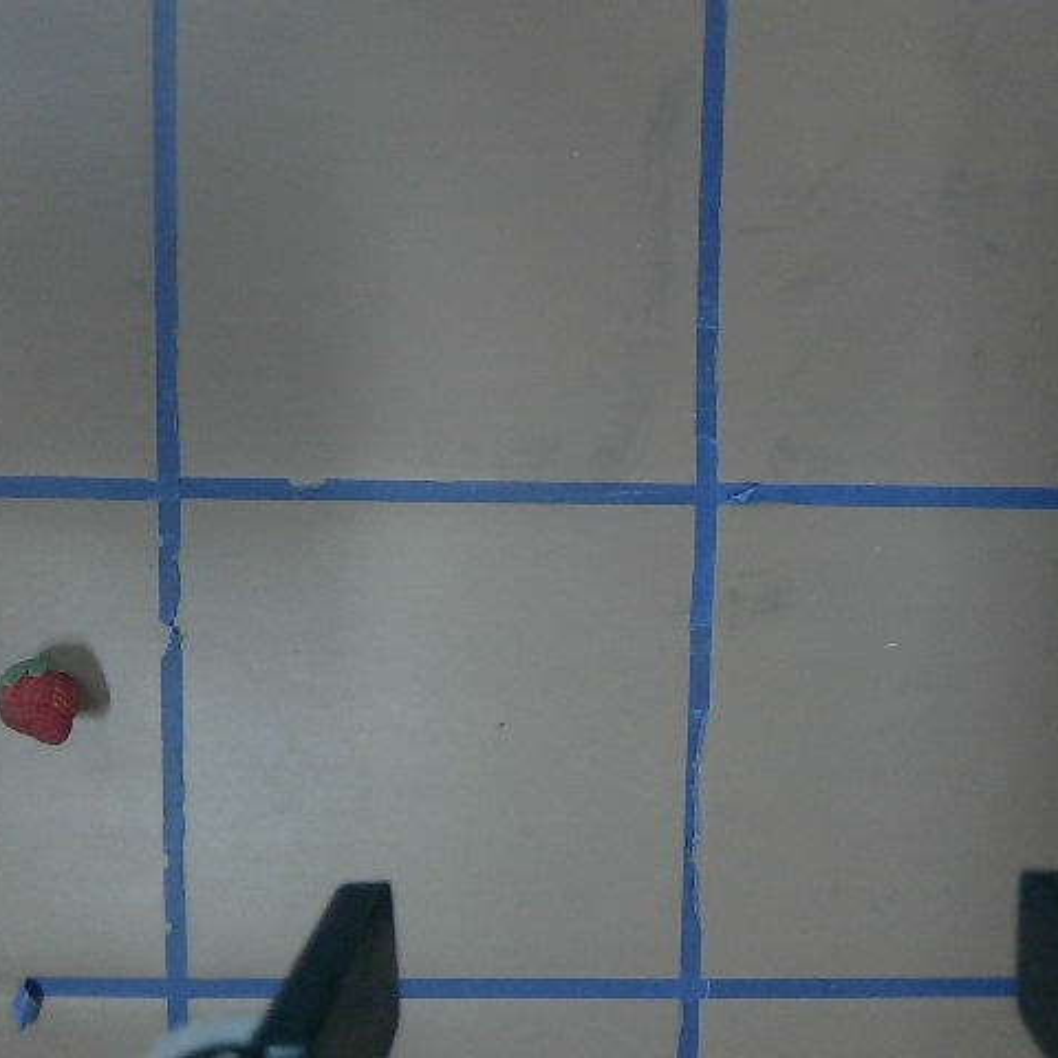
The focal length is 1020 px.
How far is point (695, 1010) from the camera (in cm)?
49.0
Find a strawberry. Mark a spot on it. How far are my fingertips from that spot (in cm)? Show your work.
Where the fingertips would meet: pixel (700, 900), depth: about 16.0 cm
Strawberry: pixel (38, 699), depth: about 43.7 cm
Forward = object depth - fingertip depth = 43.7 - 16.0 = 27.7 cm
Right of the fingertips: about -26.2 cm
Down from the fingertips: about 1.4 cm
Distance = sqrt(forward^2 + right^2 + down^2) = sqrt(27.7^2 + (-26.2)^2 + 1.4^2) = 38.2 cm
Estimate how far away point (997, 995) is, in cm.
49.4
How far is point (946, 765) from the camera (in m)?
0.483
